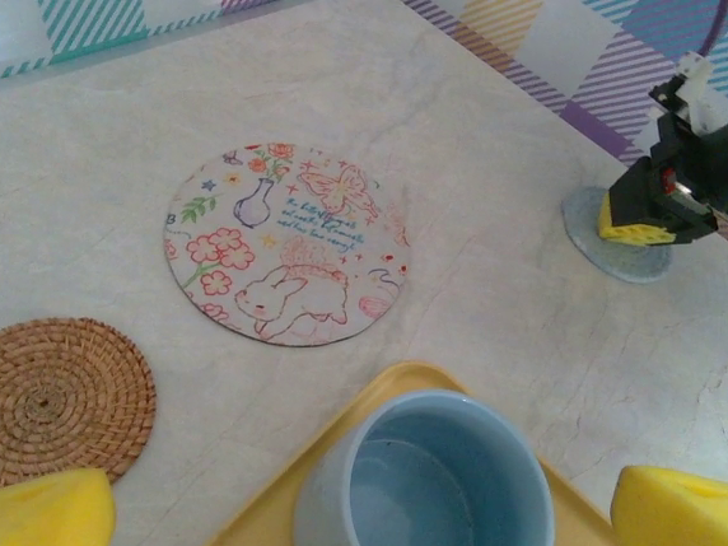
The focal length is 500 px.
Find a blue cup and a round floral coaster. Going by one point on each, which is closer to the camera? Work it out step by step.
Blue cup: pixel (423, 514), depth ≈ 26.9 cm
Round floral coaster: pixel (287, 247), depth ≈ 35.1 cm
Comparison: 26.9 < 35.1
Closer: blue cup
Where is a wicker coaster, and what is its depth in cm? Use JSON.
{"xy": [57, 393], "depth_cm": 26.0}
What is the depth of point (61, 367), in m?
0.267
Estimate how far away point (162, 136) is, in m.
0.379
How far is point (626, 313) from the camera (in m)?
0.402
